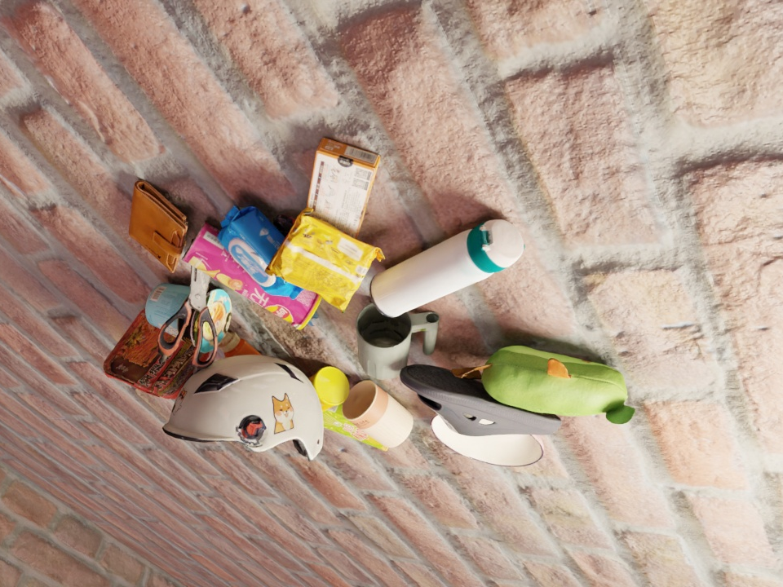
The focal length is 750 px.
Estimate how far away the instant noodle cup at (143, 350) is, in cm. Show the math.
Edges: (119, 339), (186, 381)
True size across the line of sight ≈ 14.2 cm
Apparent size = √((186 − 119)² + (381 − 339)²) = 79 px
Depth = focal length × true size ÷ apparent size = 750 × 14.2 ÷ 79 = 134.8 cm
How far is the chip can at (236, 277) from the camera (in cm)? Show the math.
Edges: (193, 240), (312, 316)
True size across the line of sight ≈ 21.6 cm
Apparent size = √((312 − 193)² + (316 − 240)²) = 141 px
Depth = focal length × true size ÷ apparent size = 750 × 21.6 ÷ 141 = 114.9 cm
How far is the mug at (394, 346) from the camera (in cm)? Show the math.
Edges: (356, 340), (436, 340)
True size across the line of sight ≈ 12.1 cm
Apparent size = 436 − 356 = 80 px
Depth = focal length × true size ÷ apparent size = 750 × 12.1 ÷ 80 = 113.4 cm
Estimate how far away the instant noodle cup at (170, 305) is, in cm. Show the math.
Edges: (144, 310), (232, 310)
True size across the line of sight ≈ 15.1 cm
Apparent size = 232 − 144 = 88 px
Depth = focal length × true size ÷ apparent size = 750 × 15.1 ÷ 88 = 128.7 cm
